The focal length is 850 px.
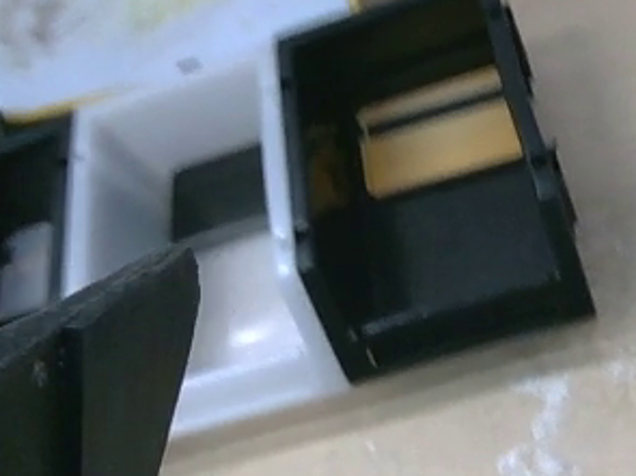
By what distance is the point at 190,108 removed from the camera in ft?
1.573

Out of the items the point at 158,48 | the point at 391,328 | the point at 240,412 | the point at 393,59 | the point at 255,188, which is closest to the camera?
the point at 391,328

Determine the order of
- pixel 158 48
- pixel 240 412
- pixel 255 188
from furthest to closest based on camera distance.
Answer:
1. pixel 158 48
2. pixel 255 188
3. pixel 240 412

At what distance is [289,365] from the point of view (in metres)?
0.406

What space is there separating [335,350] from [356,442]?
0.060m

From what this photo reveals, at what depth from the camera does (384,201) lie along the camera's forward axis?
46.5 centimetres

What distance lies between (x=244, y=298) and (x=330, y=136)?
0.104 meters

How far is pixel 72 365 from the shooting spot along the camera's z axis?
0.108m

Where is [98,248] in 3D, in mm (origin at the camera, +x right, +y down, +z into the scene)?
(-108, 4, 445)

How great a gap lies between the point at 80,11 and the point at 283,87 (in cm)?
19.5

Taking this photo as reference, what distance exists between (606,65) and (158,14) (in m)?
0.279

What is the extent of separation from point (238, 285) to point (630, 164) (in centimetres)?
22.4

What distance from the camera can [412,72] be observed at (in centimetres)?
46.0

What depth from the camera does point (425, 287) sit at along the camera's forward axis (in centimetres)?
43.7

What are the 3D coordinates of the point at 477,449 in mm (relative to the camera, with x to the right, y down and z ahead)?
(75, 98, 396)

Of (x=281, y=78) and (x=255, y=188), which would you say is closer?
(x=281, y=78)

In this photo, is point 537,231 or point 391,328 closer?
point 391,328

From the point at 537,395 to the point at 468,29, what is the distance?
0.191 meters

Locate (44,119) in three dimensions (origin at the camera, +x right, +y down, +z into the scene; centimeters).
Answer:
(-17.7, -7.9, 58.2)

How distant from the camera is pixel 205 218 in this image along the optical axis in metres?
0.503

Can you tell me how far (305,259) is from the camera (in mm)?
381

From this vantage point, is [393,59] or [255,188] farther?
[255,188]

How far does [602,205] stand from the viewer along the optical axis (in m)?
0.418
